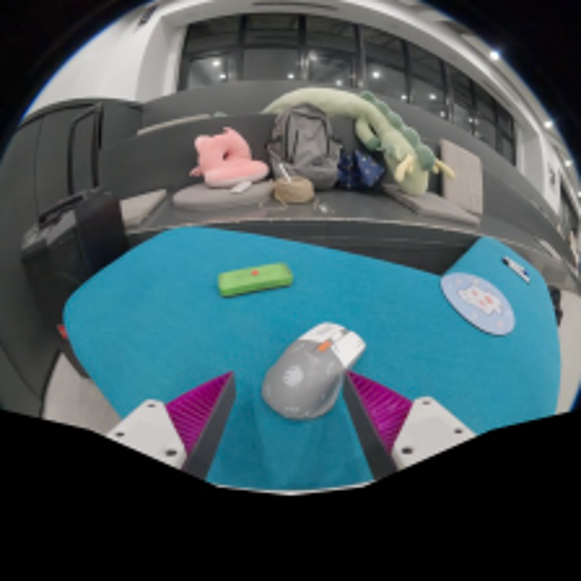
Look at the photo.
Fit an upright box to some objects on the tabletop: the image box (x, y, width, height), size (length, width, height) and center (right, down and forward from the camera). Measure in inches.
1. gray computer mouse: [262, 324, 104, 96], [4.4, 2.4, 1.6], [1.0, 3.0, 8.3] in

